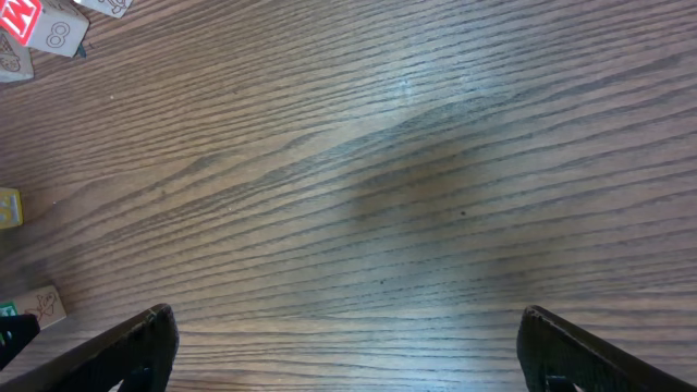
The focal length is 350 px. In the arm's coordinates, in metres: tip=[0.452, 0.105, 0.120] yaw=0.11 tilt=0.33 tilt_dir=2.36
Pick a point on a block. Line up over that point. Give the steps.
Block: at (20, 71)
Going straight down, the gripper lands at: (389, 217)
Error right in the picture ≈ -0.270 m
Error up in the picture ≈ 0.093 m
Picture right, in the arm's axes = (cos(yaw), sin(yaw)) = (cos(0.11), sin(0.11)) = (0.994, 0.110)
Picture up, in the arm's axes = (-sin(yaw), cos(yaw)) = (-0.110, 0.994)
Move = error right × picture right + error up × picture up = -0.270 × (0.994, 0.110) + 0.093 × (-0.110, 0.994) = (-0.279, 0.063) m
Goal = tip + move = (0.452, 0.105) + (-0.279, 0.063) = (0.173, 0.168) m
Length of the move = √((-0.279)² + 0.063²) = 0.286 m
Lined up already (within 0.02 m)? 0.286 ≥ 0.02, so no
